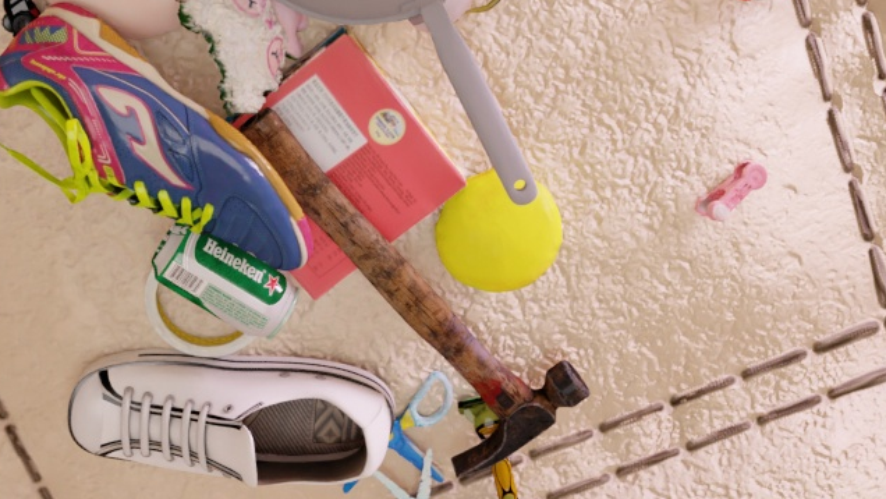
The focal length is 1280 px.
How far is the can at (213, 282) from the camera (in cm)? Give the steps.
Edge pixels: (146, 289), (297, 289)
True size parallel to the image plane: about 10.7 cm
Apparent size = 297 - 146 = 151 px
Distance = focal length * true size / apparent size = 1280 * 10.7 / 151 = 90.7 cm
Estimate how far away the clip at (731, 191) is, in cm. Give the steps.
Edge pixels: (702, 215), (761, 164)
True size parallel to the image plane: about 5.7 cm
Apparent size = sqrt((761 - 702)^2 + (215 - 164)^2) = 78 px
Distance = focal length * true size / apparent size = 1280 * 5.7 / 78 = 93.5 cm
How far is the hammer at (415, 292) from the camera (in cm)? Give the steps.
Edge pixels: (267, 110), (490, 469)
True size parallel to the image plane: about 30.2 cm
Apparent size = sqrt((490 - 267)^2 + (469 - 110)^2) = 423 px
Distance = focal length * true size / apparent size = 1280 * 30.2 / 423 = 91.4 cm
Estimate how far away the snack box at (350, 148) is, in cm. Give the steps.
Edge pixels: (295, 63), (420, 223)
True size parallel to the image plane: about 14.6 cm
Apparent size = sqrt((420 - 295)^2 + (223 - 63)^2) = 203 px
Distance = focal length * true size / apparent size = 1280 * 14.6 / 203 = 92.1 cm
